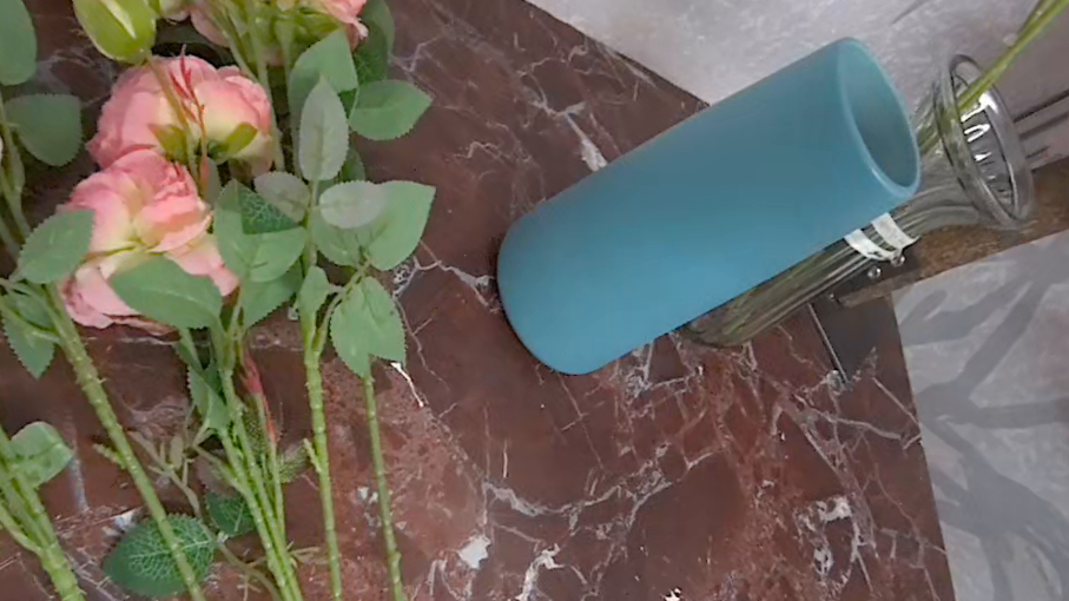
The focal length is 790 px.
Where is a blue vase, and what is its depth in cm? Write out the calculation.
Pixel: (794, 158)
Edge pixels: (662, 133), (748, 288)
Apparent size = sqrt((748 - 662)^2 + (288 - 133)^2) = 177 px
Actual size ≈ 8.3 cm
Depth = focal length * actual size / apparent size = 790 * 8.3 / 177 = 37.0 cm
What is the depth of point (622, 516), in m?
0.50
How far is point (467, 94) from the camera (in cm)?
50.8
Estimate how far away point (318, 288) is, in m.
0.34
